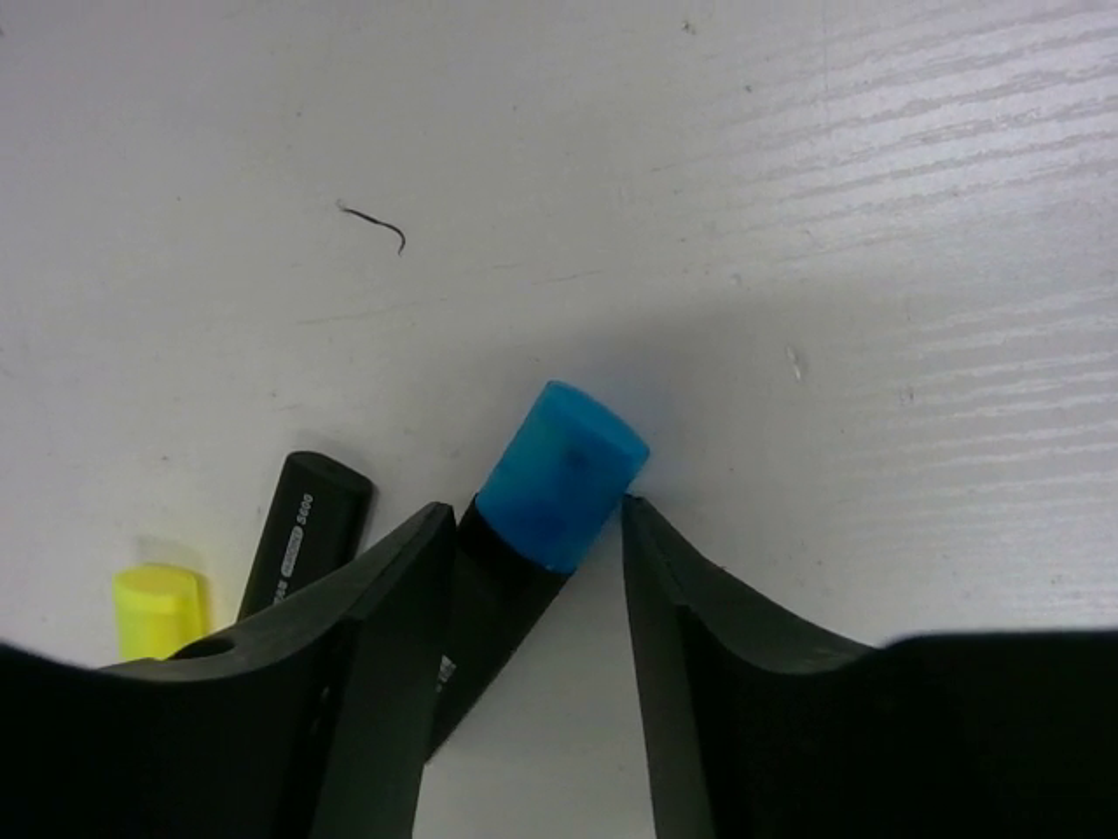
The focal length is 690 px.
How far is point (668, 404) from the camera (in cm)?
14.6
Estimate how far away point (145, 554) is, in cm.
20.6
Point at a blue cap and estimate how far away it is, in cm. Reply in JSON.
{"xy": [568, 467], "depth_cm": 13.9}
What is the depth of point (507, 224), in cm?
14.9
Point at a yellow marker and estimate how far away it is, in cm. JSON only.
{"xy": [158, 598], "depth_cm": 18.7}
